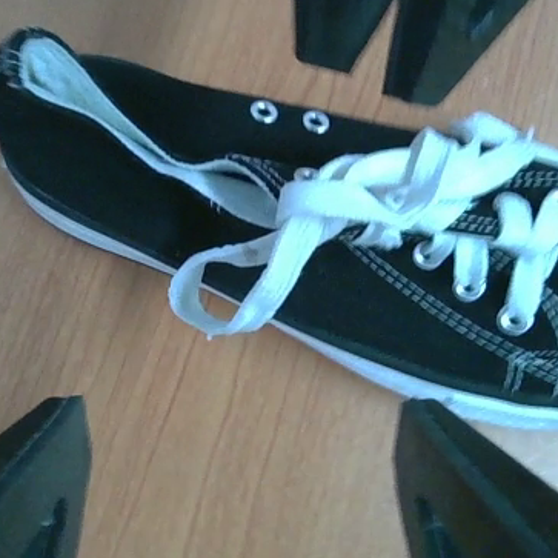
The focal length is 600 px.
Q: Relative to the shoe, does the gripper go away from or toward it when sliding slightly left in the camera's view?
A: Away from
Q: In the camera view, which side of the shoe, right or left, faces away from the gripper?
A: Right
Q: Listing them left to right as the camera sees them, which should I name first, the metal eyelet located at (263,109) or the white sole?
A: The metal eyelet
Q: In the picture, is moving to the white sole from the centre a move away from or towards the right edge?
A: Towards
